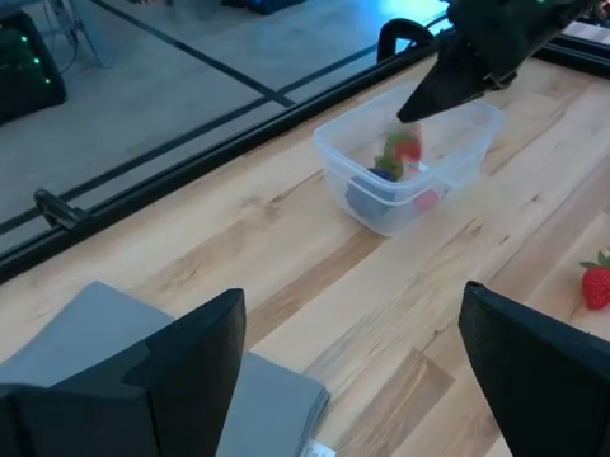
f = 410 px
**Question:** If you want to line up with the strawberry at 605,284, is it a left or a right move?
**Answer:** right

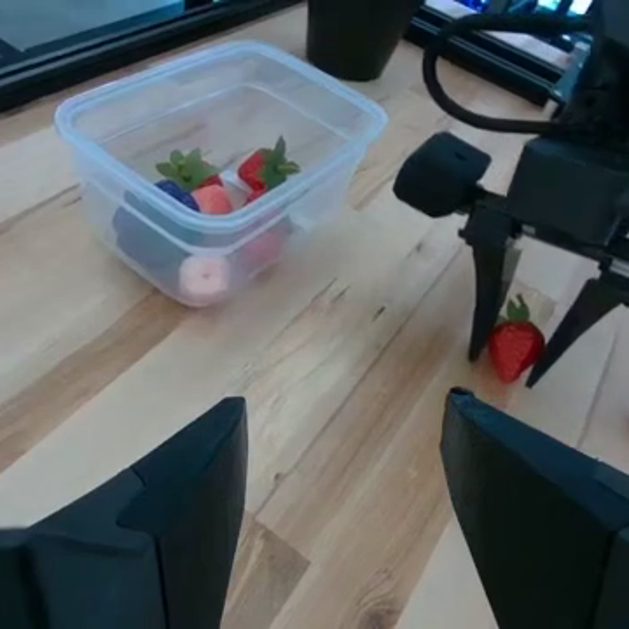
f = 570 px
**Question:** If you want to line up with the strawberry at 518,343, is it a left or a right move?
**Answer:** right

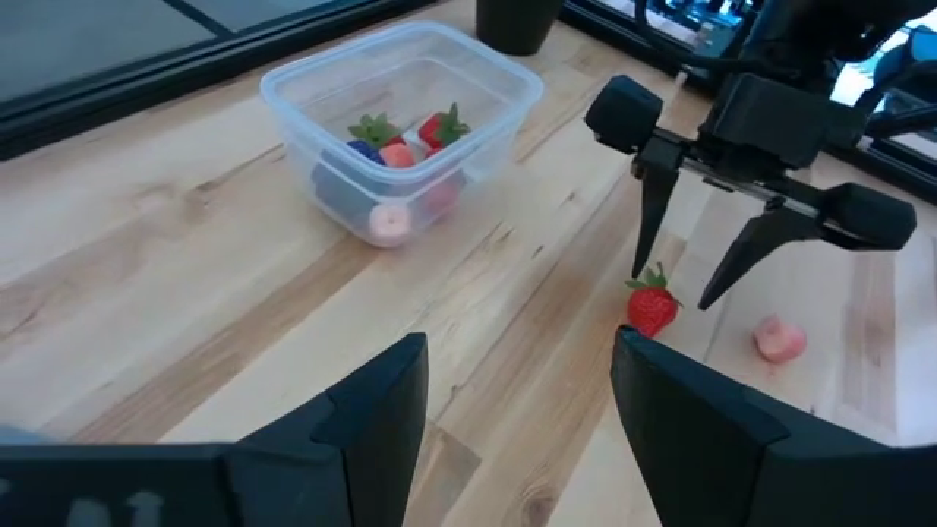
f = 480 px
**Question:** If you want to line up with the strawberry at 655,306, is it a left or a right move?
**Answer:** right

